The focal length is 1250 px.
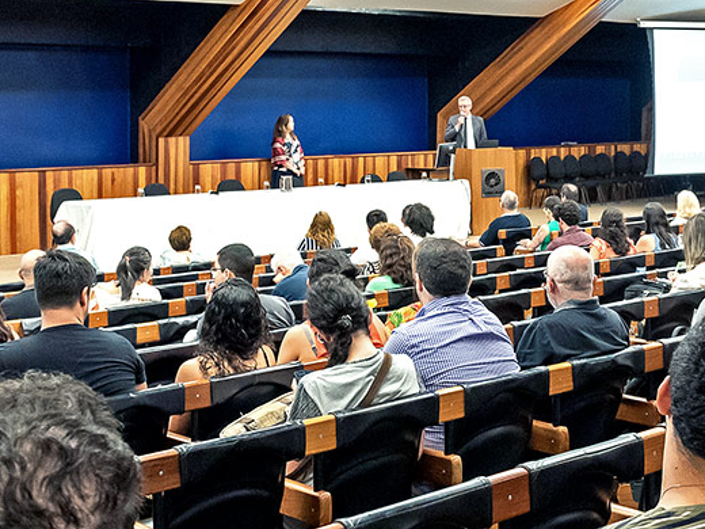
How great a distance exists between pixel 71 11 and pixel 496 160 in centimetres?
564

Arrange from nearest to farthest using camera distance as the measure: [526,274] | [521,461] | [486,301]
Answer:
[521,461], [486,301], [526,274]

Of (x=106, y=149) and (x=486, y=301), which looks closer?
(x=486, y=301)

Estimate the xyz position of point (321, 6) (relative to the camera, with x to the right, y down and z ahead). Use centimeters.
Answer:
(-38, -320, 1553)

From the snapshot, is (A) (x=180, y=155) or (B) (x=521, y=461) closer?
(B) (x=521, y=461)

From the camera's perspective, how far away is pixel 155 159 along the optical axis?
14.9m

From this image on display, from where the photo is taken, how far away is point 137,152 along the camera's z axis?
50.5 feet

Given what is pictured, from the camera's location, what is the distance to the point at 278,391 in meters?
4.17

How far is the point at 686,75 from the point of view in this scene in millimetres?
17858

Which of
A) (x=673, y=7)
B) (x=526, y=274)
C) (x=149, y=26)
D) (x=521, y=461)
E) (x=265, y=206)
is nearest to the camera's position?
(x=521, y=461)

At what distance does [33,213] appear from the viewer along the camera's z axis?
1367 cm

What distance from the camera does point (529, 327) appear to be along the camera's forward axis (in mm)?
4572

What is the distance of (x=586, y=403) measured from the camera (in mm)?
3989

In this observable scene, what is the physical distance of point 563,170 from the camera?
61.3ft

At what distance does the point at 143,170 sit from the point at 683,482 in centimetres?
1312

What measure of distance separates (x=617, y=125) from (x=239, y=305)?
1829cm

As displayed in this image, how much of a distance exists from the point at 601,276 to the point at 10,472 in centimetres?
653

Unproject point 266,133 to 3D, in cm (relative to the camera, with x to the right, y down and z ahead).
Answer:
(-118, -179, 1716)

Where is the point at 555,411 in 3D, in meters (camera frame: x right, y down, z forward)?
(0.63, 0.46, 3.90)

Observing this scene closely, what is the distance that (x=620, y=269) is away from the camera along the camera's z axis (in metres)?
7.58

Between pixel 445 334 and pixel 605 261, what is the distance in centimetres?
363

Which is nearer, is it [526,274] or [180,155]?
[526,274]

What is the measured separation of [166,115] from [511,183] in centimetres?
503
